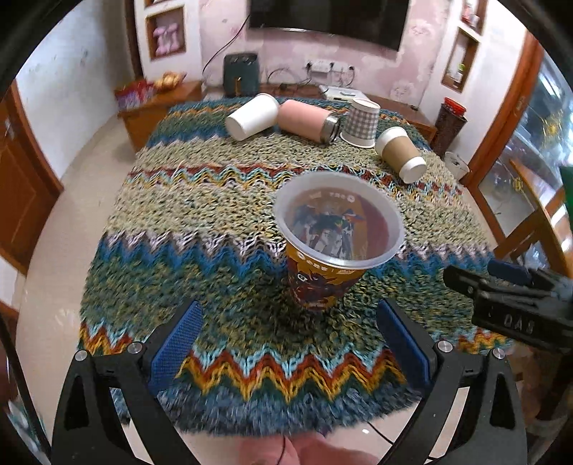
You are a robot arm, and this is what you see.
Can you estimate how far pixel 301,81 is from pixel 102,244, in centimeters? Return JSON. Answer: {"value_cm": 164.0}
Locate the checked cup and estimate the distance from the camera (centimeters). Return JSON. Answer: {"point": [361, 123], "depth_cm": 34.0}
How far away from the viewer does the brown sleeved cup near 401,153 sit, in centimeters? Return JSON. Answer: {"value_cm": 30.0}
